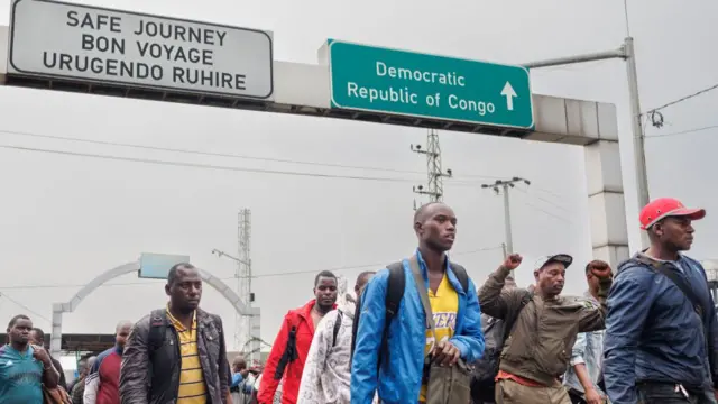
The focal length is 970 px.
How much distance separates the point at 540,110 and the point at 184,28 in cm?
515

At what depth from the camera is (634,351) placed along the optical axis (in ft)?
18.3

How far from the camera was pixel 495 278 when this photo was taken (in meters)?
6.94

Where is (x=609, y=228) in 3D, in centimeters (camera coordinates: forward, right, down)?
(1382, 358, 38)

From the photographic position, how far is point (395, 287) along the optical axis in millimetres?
5375

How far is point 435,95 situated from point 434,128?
0.48 metres

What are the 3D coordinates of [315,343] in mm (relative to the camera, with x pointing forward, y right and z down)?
(7809, -348, 1144)

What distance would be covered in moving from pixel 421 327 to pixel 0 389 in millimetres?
5501

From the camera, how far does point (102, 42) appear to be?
1091 cm

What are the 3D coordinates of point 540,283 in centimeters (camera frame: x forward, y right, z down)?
(743, 139, 62)

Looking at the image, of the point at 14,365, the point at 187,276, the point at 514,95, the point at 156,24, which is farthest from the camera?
the point at 514,95

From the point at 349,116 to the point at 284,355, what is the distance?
4320 millimetres

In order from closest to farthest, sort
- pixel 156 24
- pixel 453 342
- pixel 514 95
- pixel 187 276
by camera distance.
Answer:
pixel 453 342 < pixel 187 276 < pixel 156 24 < pixel 514 95

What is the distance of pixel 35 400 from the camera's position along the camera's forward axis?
9297 mm

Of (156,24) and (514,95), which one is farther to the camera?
(514,95)

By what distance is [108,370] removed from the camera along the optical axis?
9.53 m

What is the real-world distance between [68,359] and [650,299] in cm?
3383

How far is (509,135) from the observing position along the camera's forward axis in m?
13.5

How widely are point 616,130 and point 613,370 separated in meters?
9.35

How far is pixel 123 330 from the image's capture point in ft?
33.5

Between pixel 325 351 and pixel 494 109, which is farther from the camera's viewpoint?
pixel 494 109

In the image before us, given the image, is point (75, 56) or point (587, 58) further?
point (587, 58)

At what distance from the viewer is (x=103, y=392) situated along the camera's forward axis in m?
9.57
